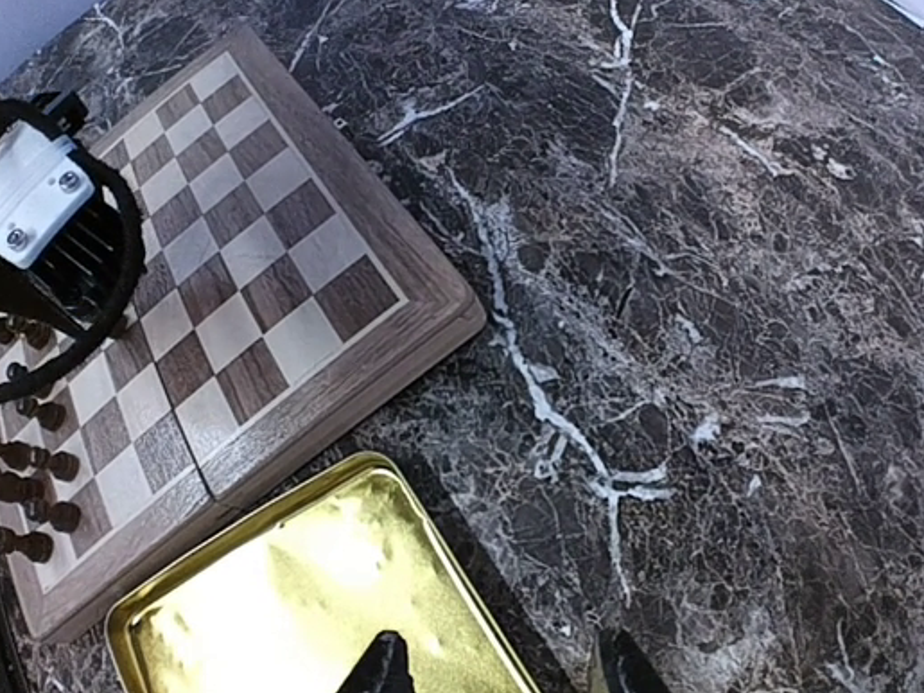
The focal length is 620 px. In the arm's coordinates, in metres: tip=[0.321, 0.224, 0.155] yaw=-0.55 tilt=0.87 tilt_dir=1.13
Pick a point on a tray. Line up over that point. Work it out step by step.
Tray: at (241, 640)
Going straight down, the gripper lands at: (551, 626)
Error right in the picture ~ -0.136 m
Error up in the picture ~ -0.013 m
Picture right, in the arm's axes = (cos(yaw), sin(yaw)) = (cos(-0.55), sin(-0.55)) = (0.853, -0.523)
Picture up, in the arm's axes = (-sin(yaw), cos(yaw)) = (0.523, 0.853)
Move = error right * picture right + error up * picture up = -0.136 * (0.853, -0.523) + (-0.013) * (0.523, 0.853) = (-0.123, 0.060) m
Target = tip + move = (0.321, 0.224) + (-0.123, 0.060) = (0.198, 0.284) m
Distance to move = sqrt((-0.123)**2 + 0.060**2) = 0.137 m
Already lined up (within 0.02 m)? 0.137 >= 0.02, so no
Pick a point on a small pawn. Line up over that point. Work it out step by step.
Small pawn: at (34, 546)
Going straight down, the gripper lands at: (551, 626)
Error right in the picture ~ -0.248 m
Error up in the picture ~ 0.016 m
Picture right, in the arm's axes = (cos(yaw), sin(yaw)) = (cos(-0.55), sin(-0.55)) = (0.853, -0.523)
Picture up, in the arm's axes = (-sin(yaw), cos(yaw)) = (0.523, 0.853)
Move = error right * picture right + error up * picture up = -0.248 * (0.853, -0.523) + 0.016 * (0.523, 0.853) = (-0.203, 0.143) m
Target = tip + move = (0.321, 0.224) + (-0.203, 0.143) = (0.118, 0.367) m
Distance to move = sqrt((-0.203)**2 + 0.143**2) = 0.248 m
Already lined up (within 0.02 m)? 0.248 >= 0.02, so no
